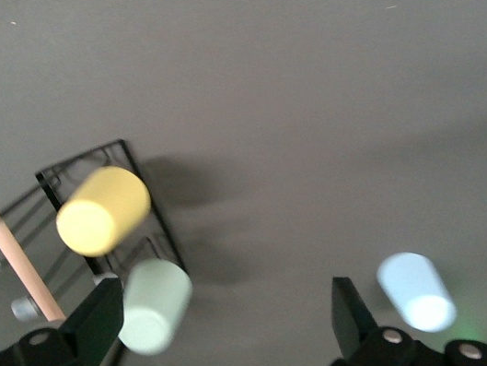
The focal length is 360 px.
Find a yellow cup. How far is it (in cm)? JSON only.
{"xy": [110, 202], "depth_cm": 35.8}
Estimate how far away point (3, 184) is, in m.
0.49
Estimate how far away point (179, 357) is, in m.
0.60
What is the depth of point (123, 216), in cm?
36.7
